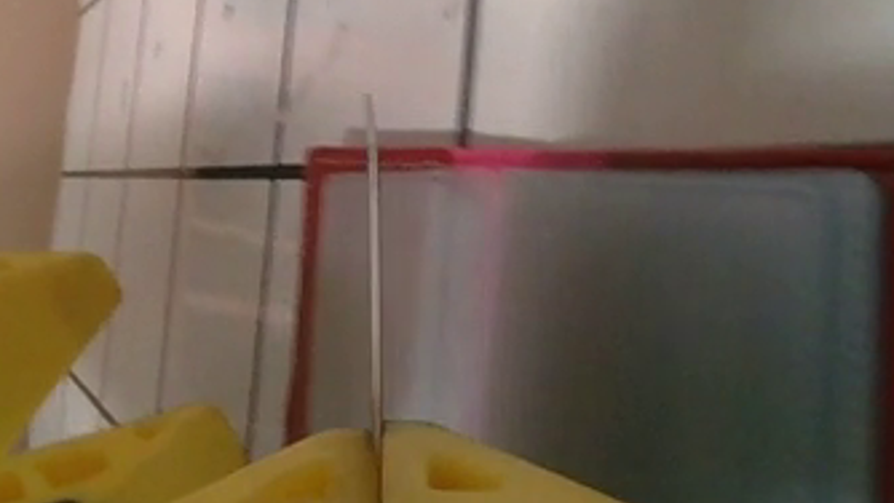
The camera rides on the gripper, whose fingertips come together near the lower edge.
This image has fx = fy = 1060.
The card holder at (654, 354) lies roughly five centimetres from the fingertips.
